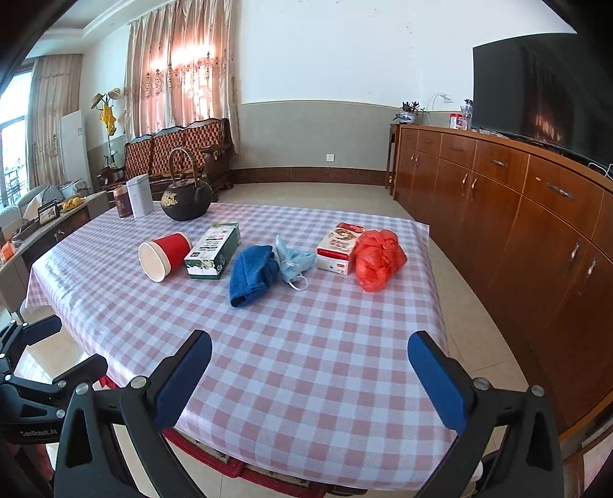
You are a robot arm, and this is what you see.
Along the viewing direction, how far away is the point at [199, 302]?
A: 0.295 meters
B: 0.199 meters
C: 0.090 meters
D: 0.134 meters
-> A: 0.295 meters
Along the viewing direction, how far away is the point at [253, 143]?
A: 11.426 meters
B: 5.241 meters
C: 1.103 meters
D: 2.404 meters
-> D: 2.404 meters
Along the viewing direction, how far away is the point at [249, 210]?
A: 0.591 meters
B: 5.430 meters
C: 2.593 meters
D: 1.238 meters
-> A: 0.591 meters
